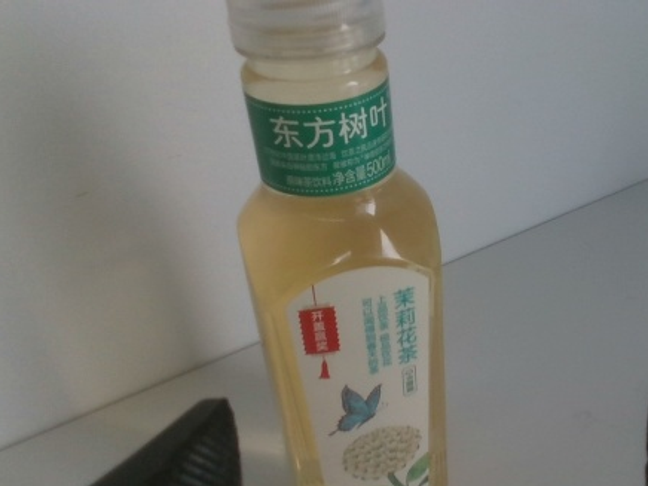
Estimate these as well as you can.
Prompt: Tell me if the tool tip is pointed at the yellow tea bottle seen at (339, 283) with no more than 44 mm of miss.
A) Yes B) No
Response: A) Yes

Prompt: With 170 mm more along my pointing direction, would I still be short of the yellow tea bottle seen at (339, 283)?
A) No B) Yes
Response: A) No

